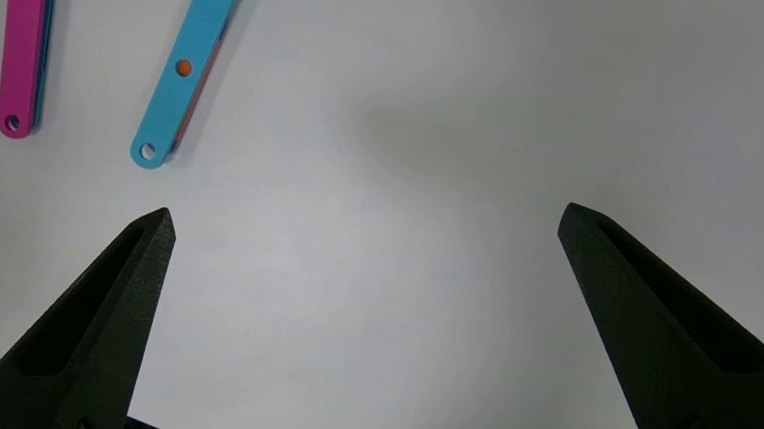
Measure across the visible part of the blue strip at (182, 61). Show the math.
Actual span: about 2.1 cm
Edge pixels: (169, 56), (204, 71)
Span in the image = sqrt((204 - 169)^2 + (71 - 56)^2) = 38 px
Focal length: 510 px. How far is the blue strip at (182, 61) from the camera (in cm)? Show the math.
Depth = focal length * actual span / span in the image = 510 * 2.1 / 38 = 28.2 cm
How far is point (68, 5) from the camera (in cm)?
28.4
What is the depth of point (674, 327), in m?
0.083
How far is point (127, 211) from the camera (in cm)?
30.4
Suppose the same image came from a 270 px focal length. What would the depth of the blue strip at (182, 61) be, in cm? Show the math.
Depth = focal length * actual span / span in the image = 270 * 2.1 / 38 = 14.9 cm
